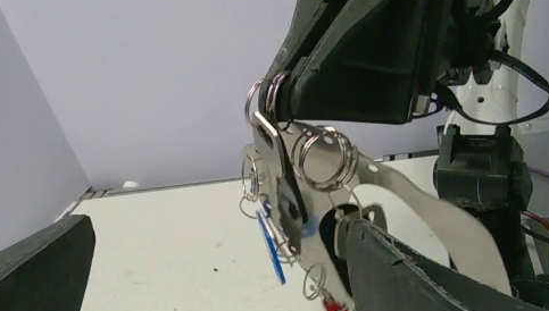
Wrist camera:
Input: Tell me the distance between the camera and point (18, 120). (in inches) A rough figure will do. Leave out the unit.
Output: 36
Input: What's the depth of point (317, 224) in this frame? (in inches) A rough figure will do. Leave out the unit.
Output: 7
Input: Find the depth of point (222, 198). (in inches) A rough figure will do. Leave out the unit.
Output: 34
Input: I need to know which of point (390, 221) and point (44, 134) is farther from the camera.
Output: point (44, 134)
